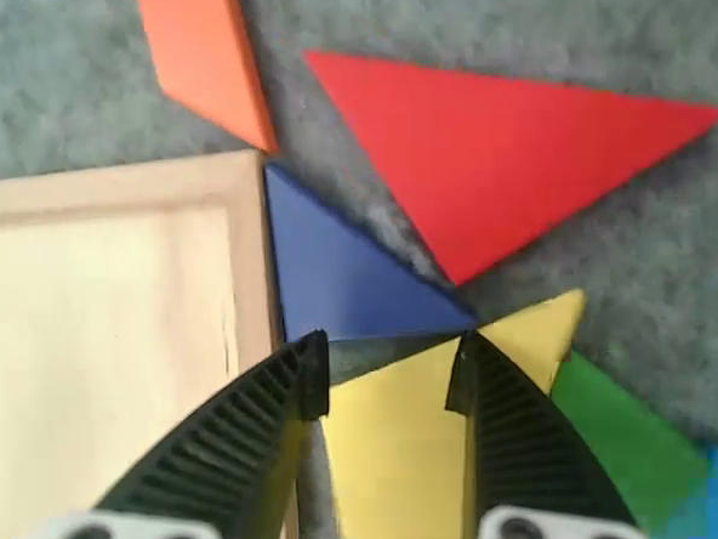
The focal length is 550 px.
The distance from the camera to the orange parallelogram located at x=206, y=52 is 140 mm.
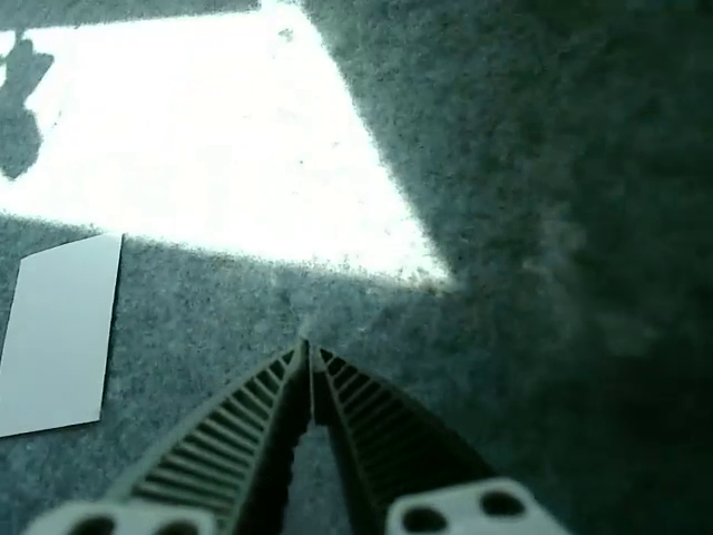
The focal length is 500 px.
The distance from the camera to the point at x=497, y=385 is 151 mm.
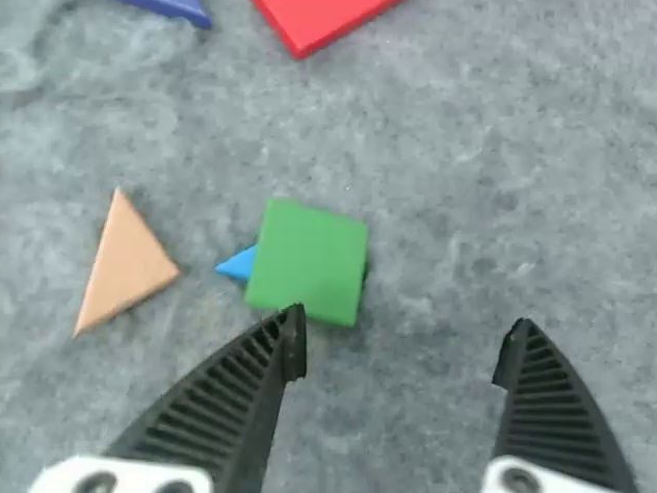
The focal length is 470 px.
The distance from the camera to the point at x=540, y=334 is 109 mm.
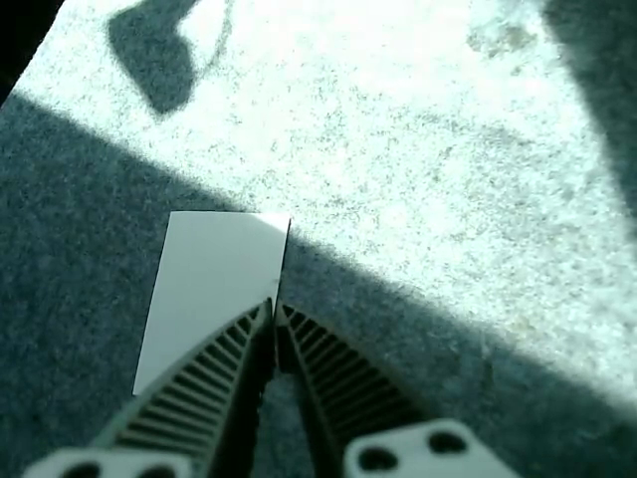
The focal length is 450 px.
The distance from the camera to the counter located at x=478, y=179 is 178 mm.
